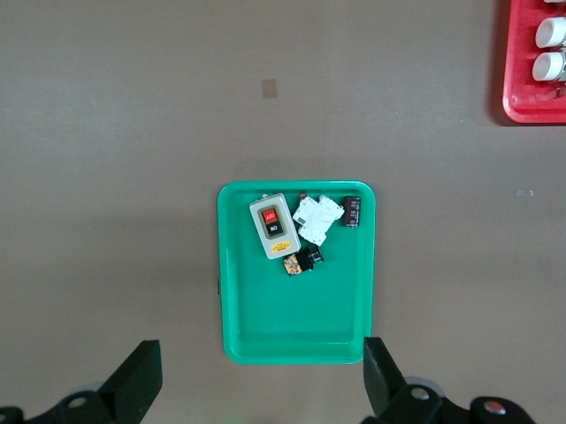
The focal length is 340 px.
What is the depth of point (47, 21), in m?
0.545
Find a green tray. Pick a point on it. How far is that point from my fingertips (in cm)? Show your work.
Where the fingertips would meet: pixel (264, 345), depth ≈ 16.4 cm
Green tray: pixel (296, 336), depth ≈ 63.7 cm
Ahead = object depth - fingertip depth = 63.7 - 16.4 = 47.3 cm
Right of the fingertips ≈ 3.1 cm
Down from the fingertips ≈ 16.2 cm
Total distance = √(ahead² + right² + down²) = √(47.3² + 3.1² + 16.2²) = 50.1 cm
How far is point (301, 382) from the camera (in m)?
0.655
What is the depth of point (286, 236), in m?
0.555
